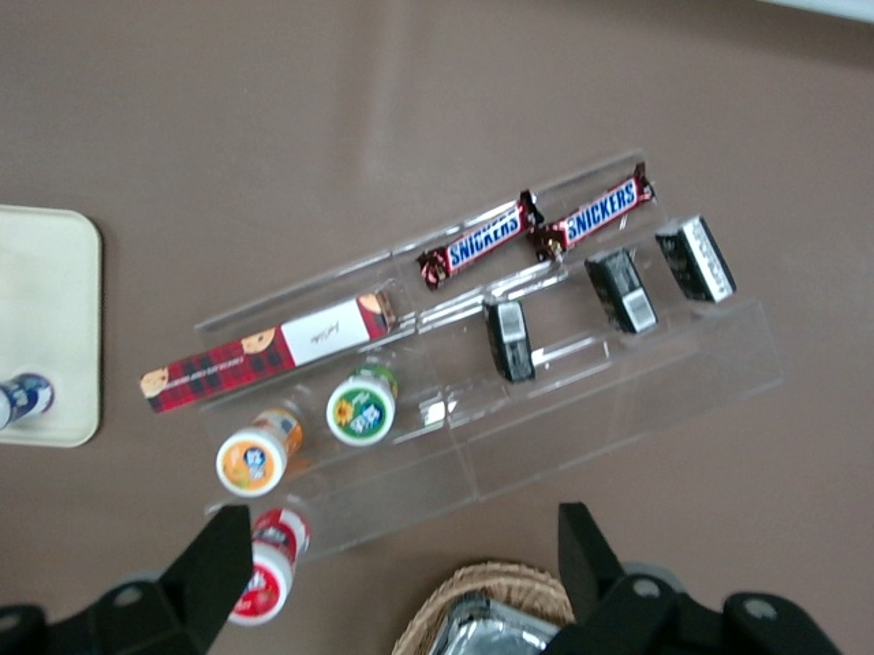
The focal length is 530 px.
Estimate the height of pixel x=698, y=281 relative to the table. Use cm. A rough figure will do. Its height is 13cm.
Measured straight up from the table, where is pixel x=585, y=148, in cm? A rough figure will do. It's 0cm up.
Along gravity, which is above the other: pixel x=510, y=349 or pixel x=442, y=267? Pixel x=510, y=349 is higher.
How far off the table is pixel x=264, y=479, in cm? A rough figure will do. Its height is 17cm.
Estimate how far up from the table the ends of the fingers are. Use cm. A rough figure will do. The tips are 44cm up.
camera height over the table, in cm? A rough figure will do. The camera is at 59cm.
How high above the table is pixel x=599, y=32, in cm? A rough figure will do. It's 0cm up.
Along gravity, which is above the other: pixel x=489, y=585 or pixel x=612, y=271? It's pixel x=612, y=271.
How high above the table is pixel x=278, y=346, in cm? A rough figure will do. It's 11cm up.
